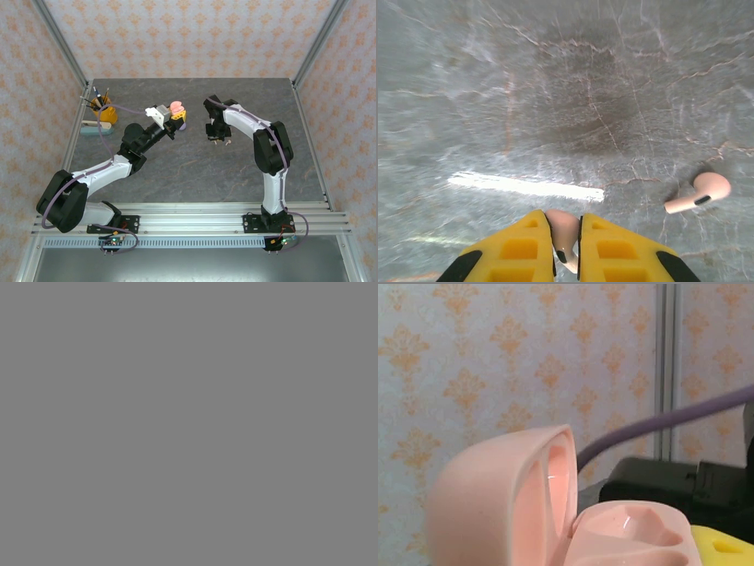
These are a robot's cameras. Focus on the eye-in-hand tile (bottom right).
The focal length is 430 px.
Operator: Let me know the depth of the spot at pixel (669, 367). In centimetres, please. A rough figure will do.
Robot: ~82 cm
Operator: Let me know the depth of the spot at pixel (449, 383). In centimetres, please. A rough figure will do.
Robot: ~57 cm
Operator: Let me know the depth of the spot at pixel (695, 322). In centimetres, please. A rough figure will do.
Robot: ~78 cm
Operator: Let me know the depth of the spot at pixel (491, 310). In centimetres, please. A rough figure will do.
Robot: ~58 cm
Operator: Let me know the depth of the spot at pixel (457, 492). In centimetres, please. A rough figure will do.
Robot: ~7 cm
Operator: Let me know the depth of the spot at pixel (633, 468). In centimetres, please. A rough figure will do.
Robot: ~24 cm
